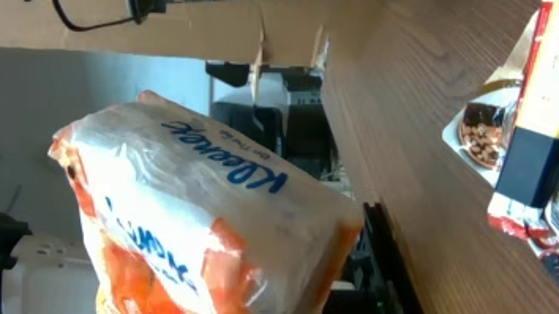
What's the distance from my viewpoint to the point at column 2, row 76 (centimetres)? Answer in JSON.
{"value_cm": 310.4}
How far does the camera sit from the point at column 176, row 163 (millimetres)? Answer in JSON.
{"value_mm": 97}
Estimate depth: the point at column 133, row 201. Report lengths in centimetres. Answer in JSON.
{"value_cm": 9.5}
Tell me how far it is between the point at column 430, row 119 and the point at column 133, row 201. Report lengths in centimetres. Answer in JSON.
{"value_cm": 41.9}
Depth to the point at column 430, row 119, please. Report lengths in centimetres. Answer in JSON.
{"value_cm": 47.8}
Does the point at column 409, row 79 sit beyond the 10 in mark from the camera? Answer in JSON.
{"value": true}
